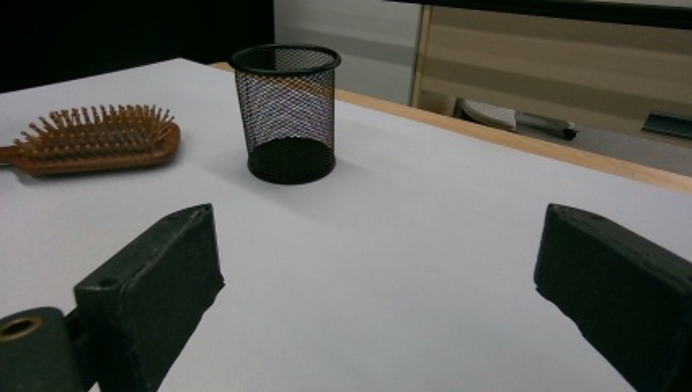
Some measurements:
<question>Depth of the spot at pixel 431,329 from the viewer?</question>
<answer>Approximately 8 in.</answer>
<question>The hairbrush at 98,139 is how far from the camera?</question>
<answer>Looks like 13 in.</answer>
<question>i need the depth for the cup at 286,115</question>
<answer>Estimated at 11 in.</answer>
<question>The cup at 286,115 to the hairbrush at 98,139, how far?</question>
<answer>Just about 7 in.</answer>
